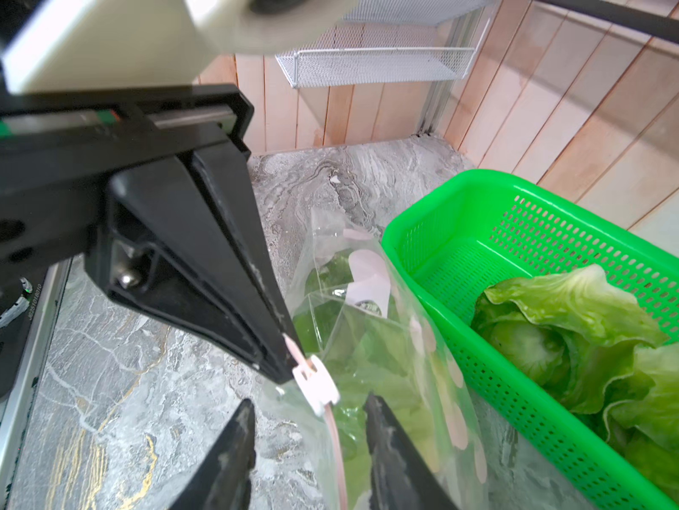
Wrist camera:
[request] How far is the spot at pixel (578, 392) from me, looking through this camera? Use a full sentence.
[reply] From where the picture was taken, the spot at pixel (578, 392) is about 262 mm away.
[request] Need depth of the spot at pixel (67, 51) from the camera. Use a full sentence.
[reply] The distance from the camera to the spot at pixel (67, 51) is 59 mm.
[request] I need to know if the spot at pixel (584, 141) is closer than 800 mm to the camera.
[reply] Yes.
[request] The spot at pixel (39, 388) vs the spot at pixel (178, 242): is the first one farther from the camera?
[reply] Yes.
